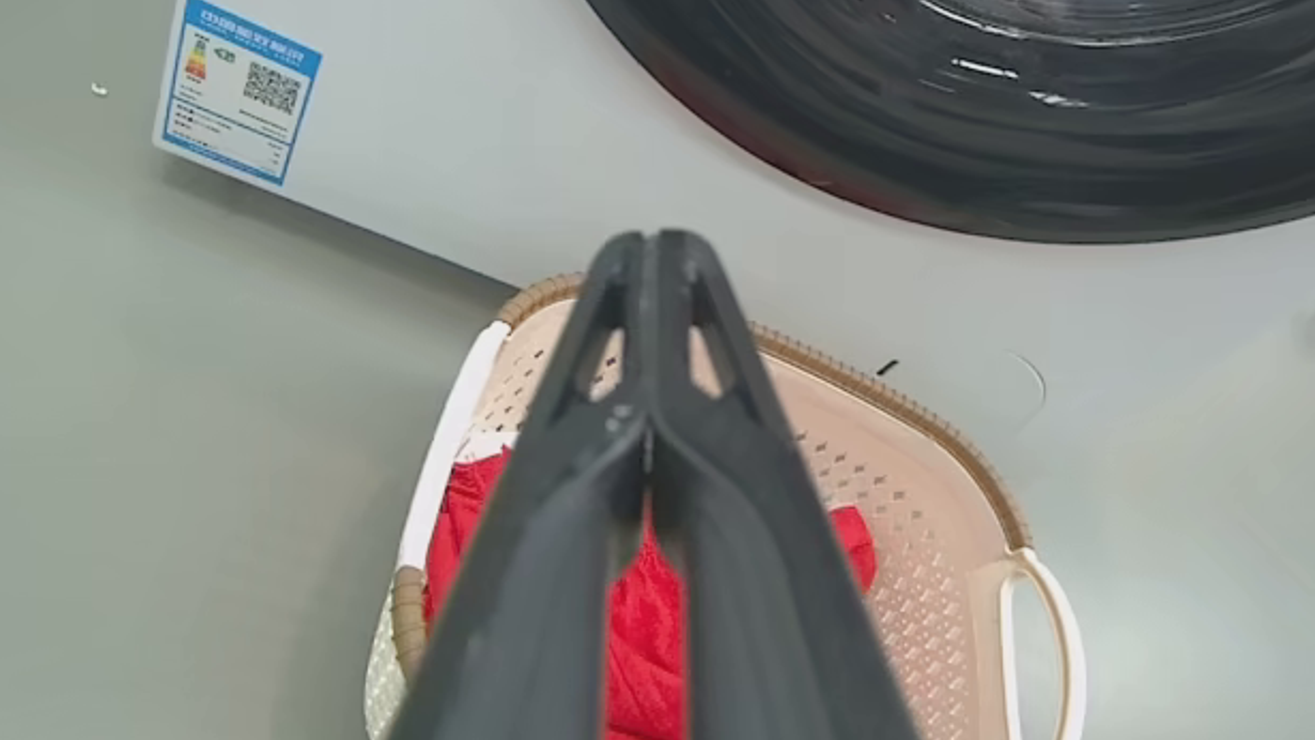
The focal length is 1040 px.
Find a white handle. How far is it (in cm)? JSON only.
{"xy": [492, 336], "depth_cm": 44.0}
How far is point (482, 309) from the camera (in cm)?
65.3
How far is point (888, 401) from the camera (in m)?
0.526
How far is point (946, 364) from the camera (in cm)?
62.4
